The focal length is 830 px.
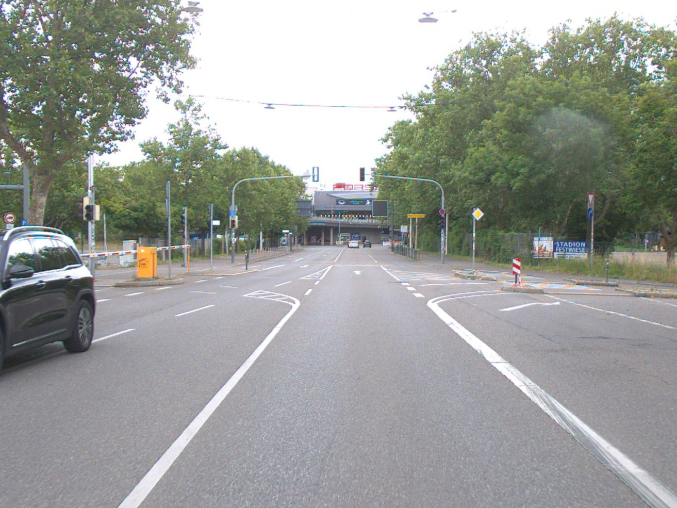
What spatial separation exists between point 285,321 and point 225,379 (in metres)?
6.35

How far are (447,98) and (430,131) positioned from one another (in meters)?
5.71

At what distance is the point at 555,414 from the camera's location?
745cm

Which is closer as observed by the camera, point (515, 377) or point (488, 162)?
point (515, 377)

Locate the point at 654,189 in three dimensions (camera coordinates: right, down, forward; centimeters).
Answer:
(1911, -372, 4958)

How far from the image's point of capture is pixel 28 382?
937 cm

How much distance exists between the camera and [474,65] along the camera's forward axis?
64.1 meters

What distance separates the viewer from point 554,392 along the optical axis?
8.54 m

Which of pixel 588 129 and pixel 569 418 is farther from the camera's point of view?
pixel 588 129

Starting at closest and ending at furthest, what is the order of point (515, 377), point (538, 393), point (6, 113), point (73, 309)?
point (538, 393) < point (515, 377) < point (73, 309) < point (6, 113)

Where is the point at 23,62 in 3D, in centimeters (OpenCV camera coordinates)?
(-1114, -647, 2990)

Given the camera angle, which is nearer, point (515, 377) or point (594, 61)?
point (515, 377)

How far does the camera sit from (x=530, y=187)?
5149 cm

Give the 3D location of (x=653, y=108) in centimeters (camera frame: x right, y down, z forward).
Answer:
(1727, -760, 4481)

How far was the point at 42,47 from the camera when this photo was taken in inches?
1153

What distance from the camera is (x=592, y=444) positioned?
20.9ft

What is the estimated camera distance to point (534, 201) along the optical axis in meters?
49.0

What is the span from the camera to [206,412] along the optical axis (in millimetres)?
7507

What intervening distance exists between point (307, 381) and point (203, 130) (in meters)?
56.6

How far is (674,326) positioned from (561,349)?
224 inches

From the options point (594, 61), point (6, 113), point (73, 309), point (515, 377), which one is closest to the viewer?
point (515, 377)

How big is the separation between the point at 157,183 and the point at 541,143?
97.6 ft

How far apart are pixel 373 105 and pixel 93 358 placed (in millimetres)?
31970
